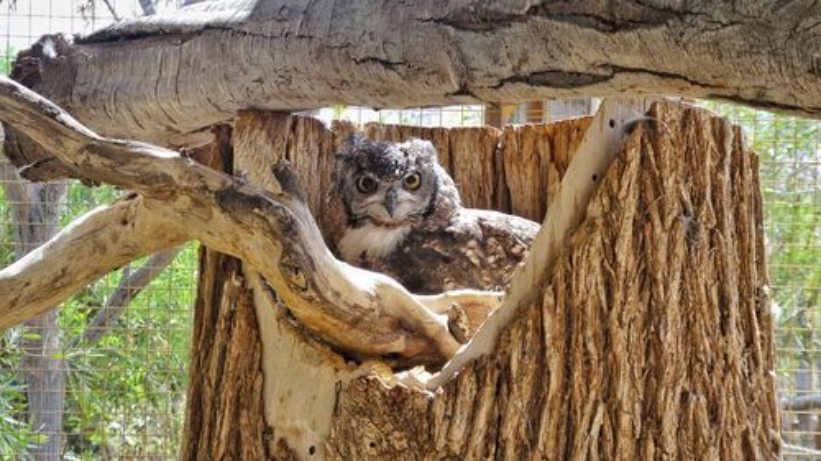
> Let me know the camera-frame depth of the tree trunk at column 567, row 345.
1.92 meters
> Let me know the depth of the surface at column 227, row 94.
1.99 meters
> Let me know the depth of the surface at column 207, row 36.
1.97 meters
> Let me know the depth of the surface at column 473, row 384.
1.91 meters
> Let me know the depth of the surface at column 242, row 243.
1.84 meters
